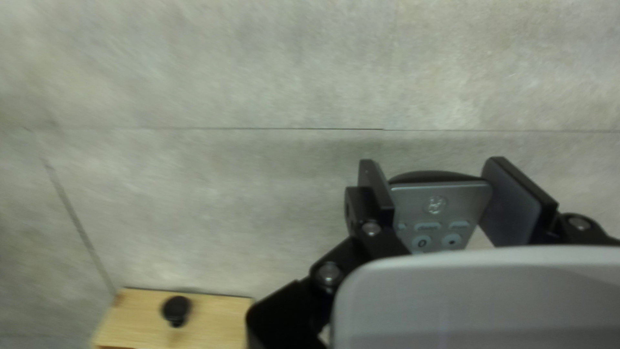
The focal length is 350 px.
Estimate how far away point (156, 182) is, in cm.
33.1
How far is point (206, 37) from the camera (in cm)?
25.2
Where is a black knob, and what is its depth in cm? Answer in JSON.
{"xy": [175, 309], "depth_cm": 37.7}
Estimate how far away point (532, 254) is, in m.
0.082
